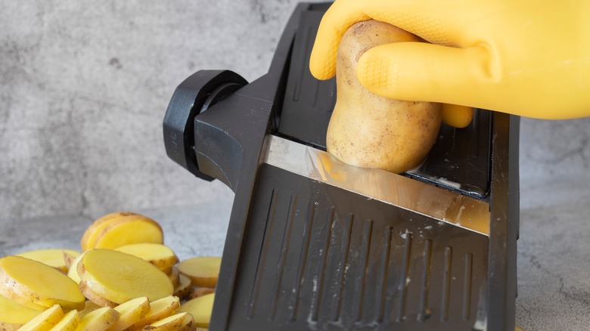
the black adjustment knob at (191, 107) range from camera	26.9 inches
the potato slice at (121, 276) camera range	25.7 inches
the spot at pixel (502, 65) distance from lens	21.1 inches
